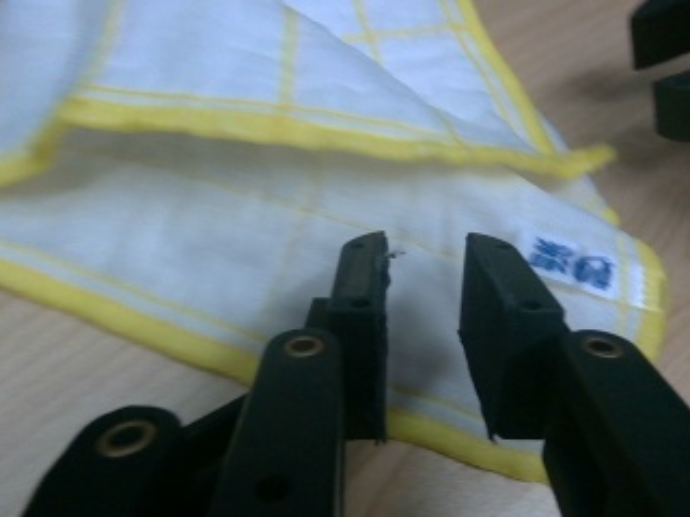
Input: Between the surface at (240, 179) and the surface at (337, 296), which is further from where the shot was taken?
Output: the surface at (240, 179)
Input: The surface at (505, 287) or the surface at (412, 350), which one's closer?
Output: the surface at (505, 287)
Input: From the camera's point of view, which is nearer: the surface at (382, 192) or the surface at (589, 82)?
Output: the surface at (382, 192)
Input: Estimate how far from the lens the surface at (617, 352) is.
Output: 2.6 inches
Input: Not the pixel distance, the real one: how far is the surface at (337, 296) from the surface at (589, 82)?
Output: 7.0 inches
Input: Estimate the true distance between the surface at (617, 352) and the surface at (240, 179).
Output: 4.7 inches
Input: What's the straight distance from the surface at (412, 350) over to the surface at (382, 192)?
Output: 2.0 inches
